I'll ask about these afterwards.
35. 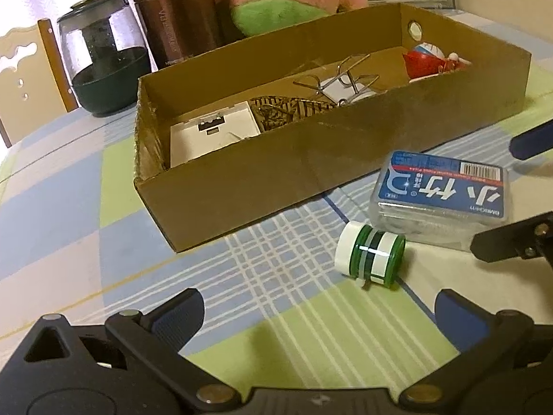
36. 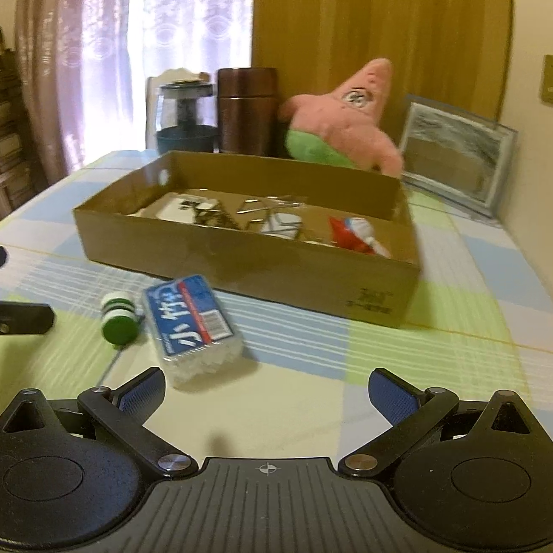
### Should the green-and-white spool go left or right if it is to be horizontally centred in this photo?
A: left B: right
B

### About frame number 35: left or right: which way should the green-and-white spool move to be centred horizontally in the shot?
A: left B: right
A

